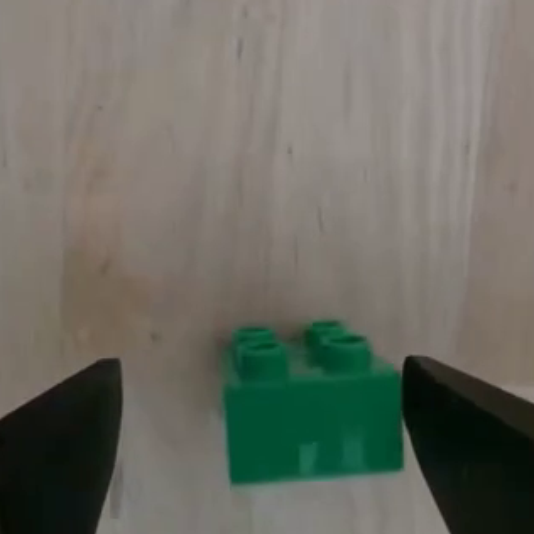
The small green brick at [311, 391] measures 0.031 m across.
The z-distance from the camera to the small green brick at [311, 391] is 0.097 m.
